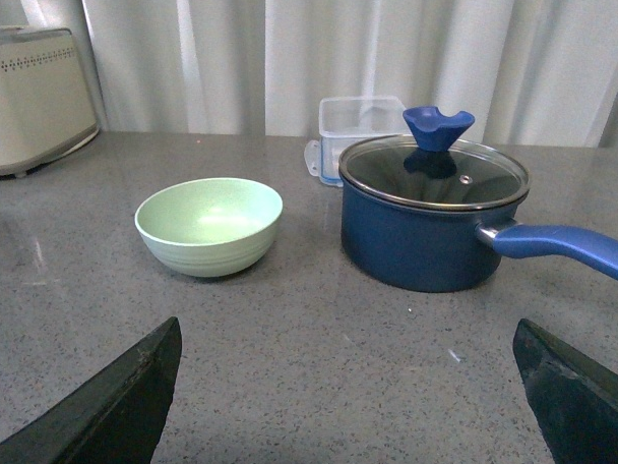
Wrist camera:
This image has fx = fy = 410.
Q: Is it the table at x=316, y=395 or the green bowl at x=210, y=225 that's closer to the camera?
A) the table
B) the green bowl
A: A
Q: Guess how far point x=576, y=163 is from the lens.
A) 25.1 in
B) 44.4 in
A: A
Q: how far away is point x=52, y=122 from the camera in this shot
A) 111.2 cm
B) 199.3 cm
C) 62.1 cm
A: C
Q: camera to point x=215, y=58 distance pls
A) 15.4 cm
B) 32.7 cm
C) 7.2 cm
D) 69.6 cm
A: D
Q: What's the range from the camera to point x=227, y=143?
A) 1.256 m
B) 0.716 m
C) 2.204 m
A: B
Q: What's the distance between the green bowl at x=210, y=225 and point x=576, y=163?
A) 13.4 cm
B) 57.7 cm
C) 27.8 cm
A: B
